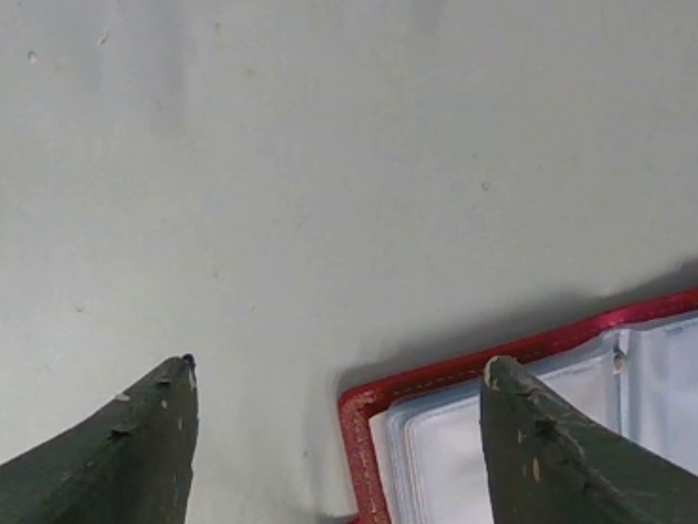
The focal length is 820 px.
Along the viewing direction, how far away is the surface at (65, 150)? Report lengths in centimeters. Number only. 17.4
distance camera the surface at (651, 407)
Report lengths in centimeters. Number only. 23.2
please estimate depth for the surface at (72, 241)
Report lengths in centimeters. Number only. 18.1
